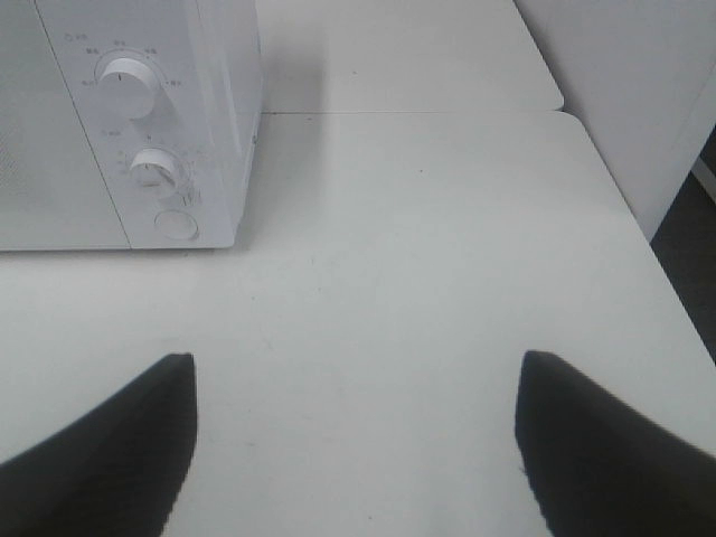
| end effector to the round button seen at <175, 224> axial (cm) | 36.6 |
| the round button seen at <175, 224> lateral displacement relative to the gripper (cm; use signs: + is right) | -15.2 |
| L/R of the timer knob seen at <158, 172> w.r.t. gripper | left |
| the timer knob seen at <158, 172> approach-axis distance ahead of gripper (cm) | 32.1 |
